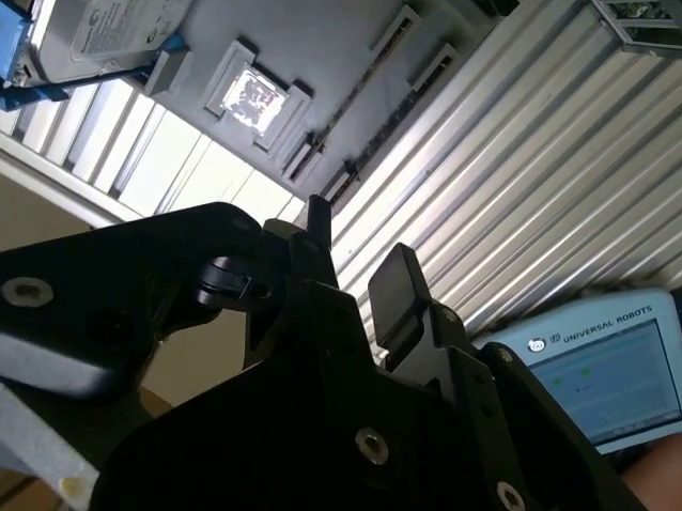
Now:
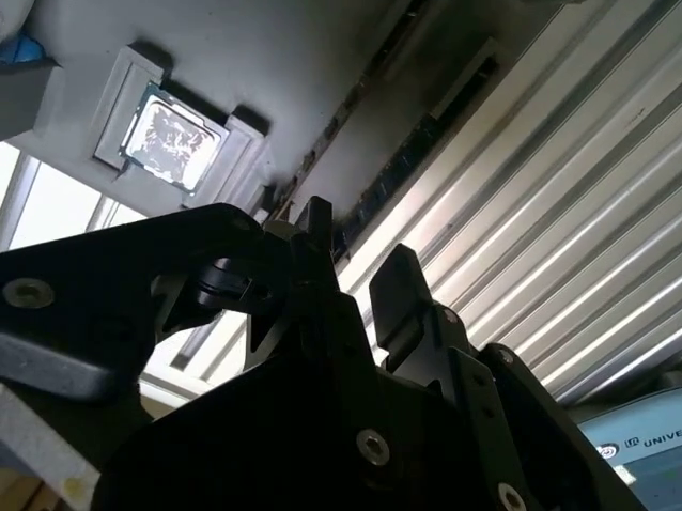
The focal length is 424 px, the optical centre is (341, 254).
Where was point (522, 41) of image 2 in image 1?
[470, 47]
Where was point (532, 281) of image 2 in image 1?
[484, 213]
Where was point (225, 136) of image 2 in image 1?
[287, 97]
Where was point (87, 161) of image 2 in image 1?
[199, 110]
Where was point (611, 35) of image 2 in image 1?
[527, 46]
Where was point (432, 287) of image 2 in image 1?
[414, 213]
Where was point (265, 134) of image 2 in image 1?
[311, 97]
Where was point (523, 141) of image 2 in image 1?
[474, 111]
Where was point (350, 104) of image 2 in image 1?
[365, 79]
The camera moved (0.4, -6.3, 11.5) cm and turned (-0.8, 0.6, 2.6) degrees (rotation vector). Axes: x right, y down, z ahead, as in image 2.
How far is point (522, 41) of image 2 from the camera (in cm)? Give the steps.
Same point in image 1: (470, 47)
Lens distortion: small
With the camera's turn undone = (470, 47) rotated by (0.8, -0.6, -2.6) degrees = (456, 35)
Shift in x = 456 − 522 = -66 px
Pixels from centre = 456 − 341 = 115 px
Depth = (focal length × move right − pixels from centre × move ahead) ÷ shift = (424 × 0.4 − 115 × 11.5) ÷ (-66) = (169.6 − 1322.5) ÷ (-66) = -1152.9 ÷ (-66) = 17.5 cm
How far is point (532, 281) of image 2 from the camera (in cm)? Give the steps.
Same point in image 1: (484, 213)
Lens distortion: small
With the camera's turn undone = (484, 213) rotated by (0.8, -0.6, -2.6) degrees = (477, 201)
Shift in y = 201 − 281 = -80 px
Pixels from centre = 201 − 254 = -53 px
Depth = (focal length × move down − pixels from centre × move ahead) ÷ shift = (424 × (-6.3) − (-53) × 11.5) ÷ (-80) = (-2671.2 − (-609.5)) ÷ (-80) = -2061.7 ÷ (-80) = 25.8 cm
